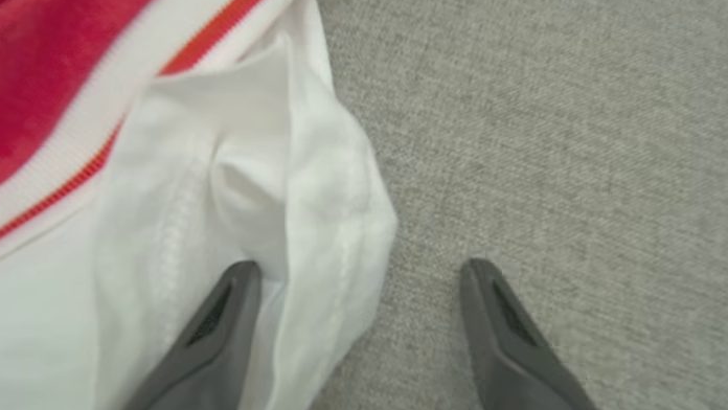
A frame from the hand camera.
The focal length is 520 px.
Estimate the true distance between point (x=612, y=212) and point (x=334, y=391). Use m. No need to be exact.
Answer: 0.07 meters.
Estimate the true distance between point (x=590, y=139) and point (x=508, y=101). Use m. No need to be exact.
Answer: 0.02 meters.
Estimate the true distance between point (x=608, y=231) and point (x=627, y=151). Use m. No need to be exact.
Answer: 0.02 meters.
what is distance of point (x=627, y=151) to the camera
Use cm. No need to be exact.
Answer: 12 centimeters.
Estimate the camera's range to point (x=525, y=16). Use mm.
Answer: 134 millimeters.
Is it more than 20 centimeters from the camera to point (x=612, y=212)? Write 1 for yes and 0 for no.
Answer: 0
